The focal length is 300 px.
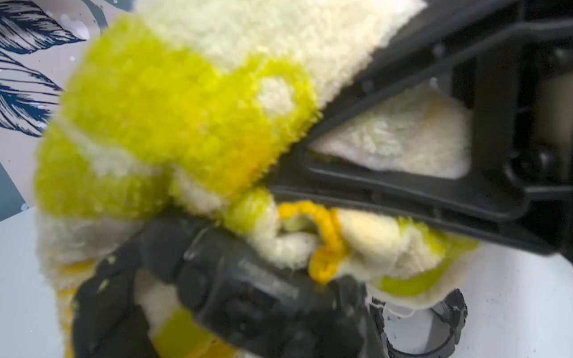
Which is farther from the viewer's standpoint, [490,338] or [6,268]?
[6,268]

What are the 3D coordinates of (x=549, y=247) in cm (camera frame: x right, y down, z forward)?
(6.4, 1.6, 6.5)

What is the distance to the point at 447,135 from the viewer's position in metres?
0.072

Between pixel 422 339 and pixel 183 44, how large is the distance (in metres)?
0.303

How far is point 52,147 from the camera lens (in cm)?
6.7

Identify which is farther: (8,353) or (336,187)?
(8,353)

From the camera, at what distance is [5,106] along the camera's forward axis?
51.9cm

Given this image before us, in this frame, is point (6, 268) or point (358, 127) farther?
point (6, 268)

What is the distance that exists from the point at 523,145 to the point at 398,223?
3.4 cm

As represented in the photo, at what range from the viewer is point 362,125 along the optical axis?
2.55 inches

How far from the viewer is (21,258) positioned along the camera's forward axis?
0.443 metres

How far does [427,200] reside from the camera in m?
0.066

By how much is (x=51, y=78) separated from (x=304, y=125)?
63.7cm

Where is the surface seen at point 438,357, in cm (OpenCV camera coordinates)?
(12.6, 13.8, 24.5)

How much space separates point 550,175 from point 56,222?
0.350ft

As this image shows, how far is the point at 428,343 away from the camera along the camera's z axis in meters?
0.267

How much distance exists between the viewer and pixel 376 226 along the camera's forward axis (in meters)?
0.072
